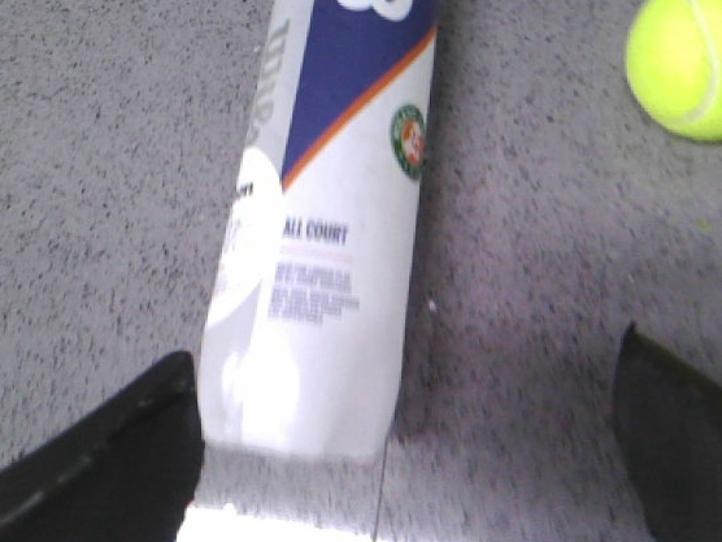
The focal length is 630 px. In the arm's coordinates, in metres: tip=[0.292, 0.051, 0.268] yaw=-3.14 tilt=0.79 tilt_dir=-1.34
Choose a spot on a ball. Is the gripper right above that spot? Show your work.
Ball: pixel (720, 42)
Spot straight below the gripper: (487, 437)
Offset right in the picture ≈ 0.095 m
Offset up in the picture ≈ 0.123 m
Picture right, in the arm's axes = (cos(yaw), sin(yaw)) = (cos(-3.14), sin(-3.14)) = (-1.000, -0.002)
Picture up, in the arm's axes = (-sin(yaw), cos(yaw)) = (0.002, -1.000)
Move = offset right * picture right + offset up * picture up = 0.095 * (-1.000, -0.002) + 0.123 * (0.002, -1.000) = (-0.095, -0.123) m
Goal = tip + move = (0.292, 0.051) + (-0.095, -0.123) = (0.197, -0.072) m
Length of the move = sqrt((-0.095)^2 + (-0.123)^2) = 0.155 m
Lined up (within 0.02 m)? 0.155 >= 0.02, so no
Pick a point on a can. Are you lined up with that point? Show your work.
Can: pixel (304, 326)
Spot straight below the gripper: (487, 437)
Offset right in the picture ≈ -0.050 m
Offset up in the picture ≈ 0.032 m
Picture right, in the arm's axes = (cos(yaw), sin(yaw)) = (cos(-3.14), sin(-3.14)) = (-1.000, -0.002)
Picture up, in the arm's axes = (-sin(yaw), cos(yaw)) = (0.002, -1.000)
Move = offset right * picture right + offset up * picture up = -0.050 * (-1.000, -0.002) + 0.032 * (0.002, -1.000) = (0.050, -0.032) m
Goal = tip + move = (0.292, 0.051) + (0.050, -0.032) = (0.342, 0.019) m
Length of the move = sqrt(0.050^2 + (-0.032)^2) = 0.059 m
Lined up (within 0.02 m)? 0.059 >= 0.02, so no
